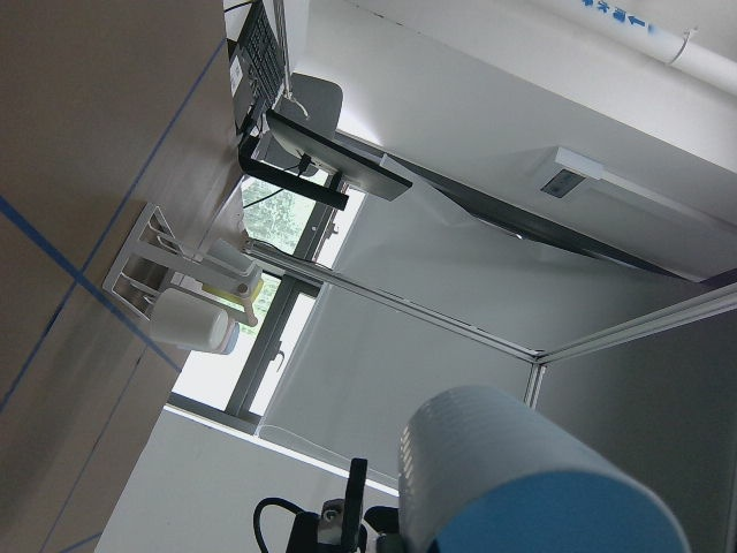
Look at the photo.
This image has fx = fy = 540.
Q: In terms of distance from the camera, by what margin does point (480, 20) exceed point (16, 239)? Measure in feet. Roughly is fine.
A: ~6 feet
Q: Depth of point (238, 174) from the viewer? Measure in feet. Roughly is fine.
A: ~4 feet
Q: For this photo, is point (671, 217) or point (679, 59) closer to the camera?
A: Point (679, 59)
